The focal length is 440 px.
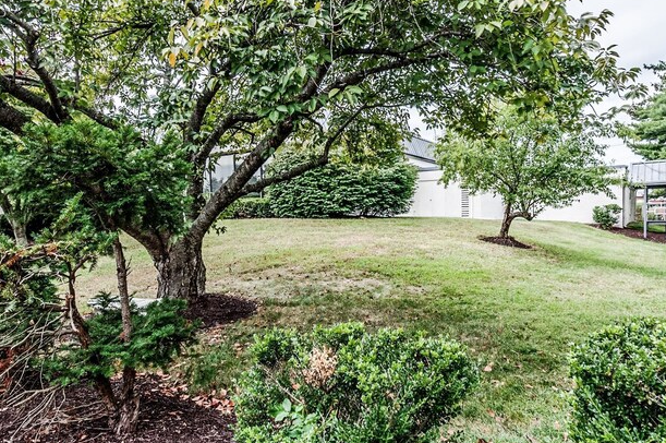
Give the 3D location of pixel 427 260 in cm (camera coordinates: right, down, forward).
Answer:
(229, 90, 1032)

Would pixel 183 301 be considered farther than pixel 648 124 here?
No

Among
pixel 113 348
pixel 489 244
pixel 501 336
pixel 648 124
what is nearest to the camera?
pixel 113 348

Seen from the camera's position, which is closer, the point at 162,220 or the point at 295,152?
the point at 162,220

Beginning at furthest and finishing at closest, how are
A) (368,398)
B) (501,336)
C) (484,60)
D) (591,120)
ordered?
(591,120) > (501,336) > (484,60) > (368,398)

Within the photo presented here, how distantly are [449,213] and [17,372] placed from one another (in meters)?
19.9

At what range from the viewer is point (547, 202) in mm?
12366

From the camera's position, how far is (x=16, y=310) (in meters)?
3.21

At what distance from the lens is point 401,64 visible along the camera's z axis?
508 centimetres

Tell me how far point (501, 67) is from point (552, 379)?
10.7 ft

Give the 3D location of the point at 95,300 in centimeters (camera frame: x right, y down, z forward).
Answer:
(-190, 63, 379)

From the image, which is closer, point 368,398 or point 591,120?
point 368,398

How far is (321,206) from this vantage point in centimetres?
1750

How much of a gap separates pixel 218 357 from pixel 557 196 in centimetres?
1083

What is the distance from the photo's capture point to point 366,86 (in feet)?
19.9

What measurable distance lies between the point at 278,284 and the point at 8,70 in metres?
5.08

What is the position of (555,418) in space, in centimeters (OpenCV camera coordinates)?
(196, 171, 379)

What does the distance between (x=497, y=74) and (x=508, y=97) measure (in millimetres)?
463

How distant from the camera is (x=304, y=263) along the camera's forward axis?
1006cm

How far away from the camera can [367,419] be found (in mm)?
2306

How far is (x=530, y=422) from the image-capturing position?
12.3 ft

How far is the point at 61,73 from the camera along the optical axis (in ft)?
21.0

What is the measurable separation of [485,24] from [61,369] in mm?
3968
